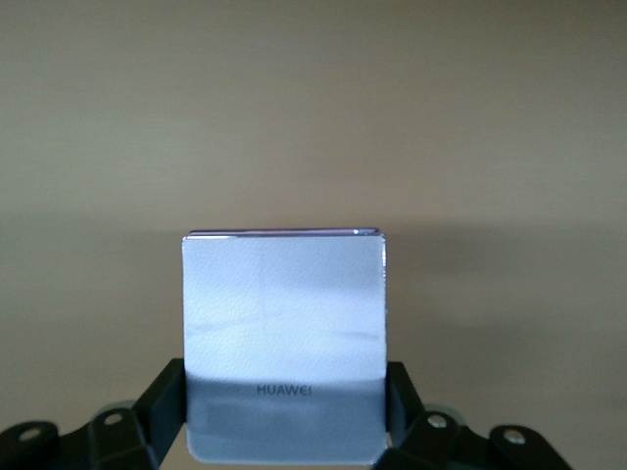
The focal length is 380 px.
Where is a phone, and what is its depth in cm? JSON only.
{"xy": [286, 350], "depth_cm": 13.4}
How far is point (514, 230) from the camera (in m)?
0.22
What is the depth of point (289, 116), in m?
0.22
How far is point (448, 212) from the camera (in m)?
0.22
